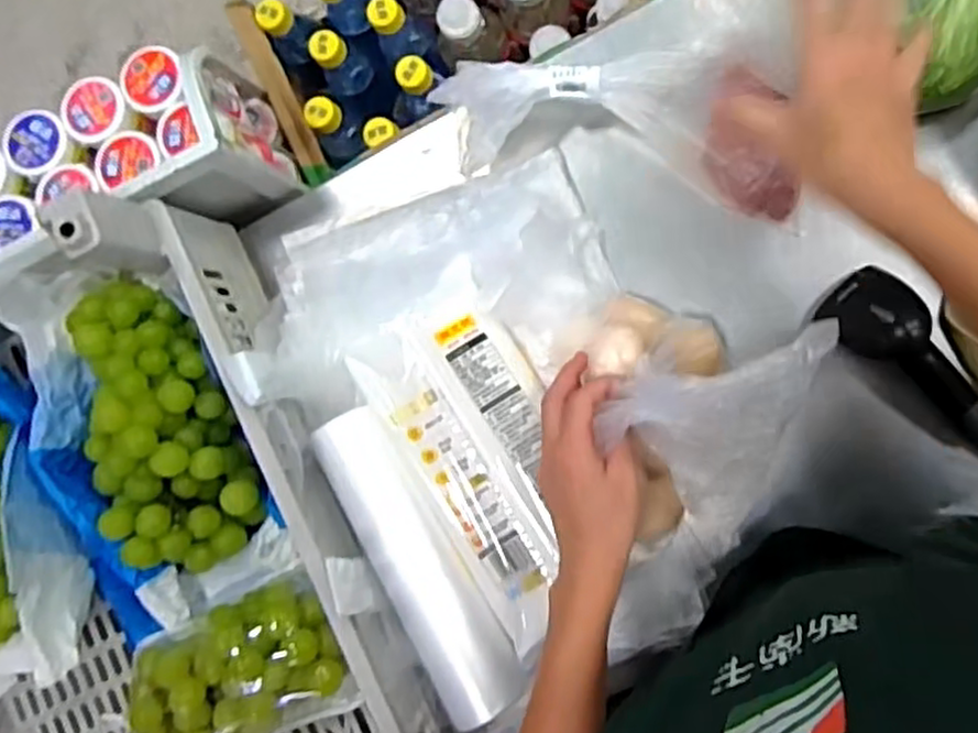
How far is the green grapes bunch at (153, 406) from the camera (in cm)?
59.0
